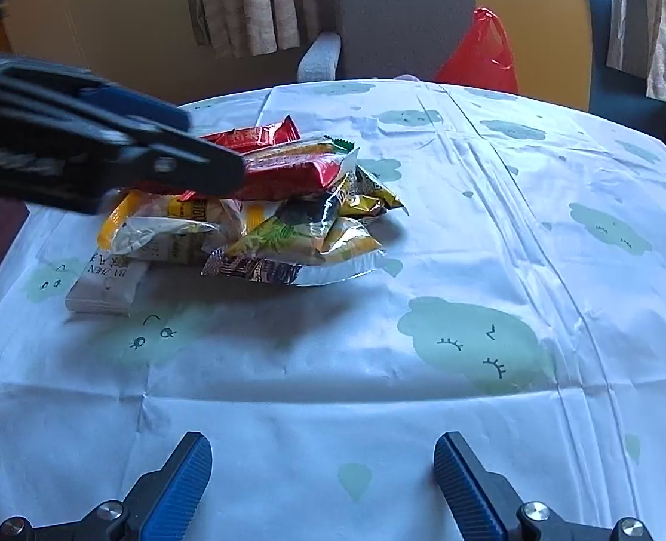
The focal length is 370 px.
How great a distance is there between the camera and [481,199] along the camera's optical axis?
22.5cm

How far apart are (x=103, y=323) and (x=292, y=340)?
0.358 ft

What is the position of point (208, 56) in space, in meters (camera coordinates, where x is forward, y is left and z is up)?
(1.160, 0.447, 0.829)

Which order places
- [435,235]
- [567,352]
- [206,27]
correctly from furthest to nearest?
[206,27], [435,235], [567,352]

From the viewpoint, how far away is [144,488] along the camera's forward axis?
7.1 centimetres

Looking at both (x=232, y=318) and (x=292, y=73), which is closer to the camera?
(x=232, y=318)

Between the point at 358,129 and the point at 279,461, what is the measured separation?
0.282 m

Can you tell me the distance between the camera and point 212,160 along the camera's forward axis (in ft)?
0.378

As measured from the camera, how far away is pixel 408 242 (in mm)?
196

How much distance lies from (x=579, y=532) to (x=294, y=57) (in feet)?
4.596

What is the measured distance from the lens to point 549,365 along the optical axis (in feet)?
0.434

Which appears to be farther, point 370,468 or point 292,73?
point 292,73

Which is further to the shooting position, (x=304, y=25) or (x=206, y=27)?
(x=206, y=27)

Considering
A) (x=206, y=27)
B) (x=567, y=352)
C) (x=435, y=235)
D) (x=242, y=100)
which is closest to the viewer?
(x=567, y=352)

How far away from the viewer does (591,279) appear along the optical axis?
168mm

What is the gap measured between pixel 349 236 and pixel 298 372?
6.3 centimetres

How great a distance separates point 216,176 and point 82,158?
5.5 cm

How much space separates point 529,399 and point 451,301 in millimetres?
58

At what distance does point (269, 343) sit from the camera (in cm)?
15.2

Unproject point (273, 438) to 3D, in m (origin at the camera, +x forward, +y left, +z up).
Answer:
(0.120, 0.021, -0.060)

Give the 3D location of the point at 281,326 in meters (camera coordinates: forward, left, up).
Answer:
(0.158, 0.023, -0.025)

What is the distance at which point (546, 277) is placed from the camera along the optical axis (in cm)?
17.0

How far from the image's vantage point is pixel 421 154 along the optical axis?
273mm
